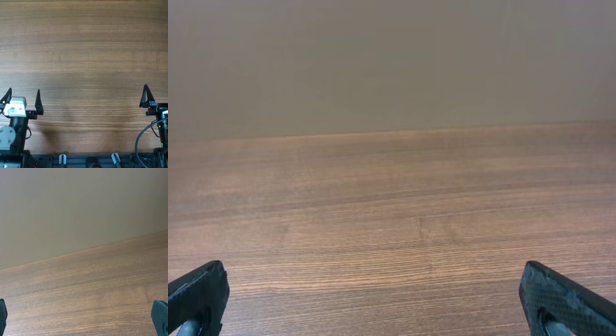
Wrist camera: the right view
Query: is the plain wall at (376, 64) nearer to camera compared to pixel (439, 259)
Answer yes or no.
Result: no
Query: What's the depth of pixel (271, 117) in this frame (mm)?
Result: In camera coordinates, pixel (271, 117) has a depth of 578 mm.
Query: Checking: how far is pixel (454, 230) from my camera right now (mm)?
Result: Pixel (454, 230) sits 364 mm from the camera.
Query: Has pixel (244, 171) got more than 700 mm of space between it and the camera? Answer yes or no.
Result: no
Query: Which is nearer to the camera, would you say: pixel (436, 117) or pixel (416, 217)?
Result: In the depth comparison of pixel (436, 117) and pixel (416, 217), the closer one is pixel (416, 217).
Query: What's the distance from my viewpoint to pixel (549, 44) (mm)?
Result: In camera coordinates, pixel (549, 44) has a depth of 561 mm.
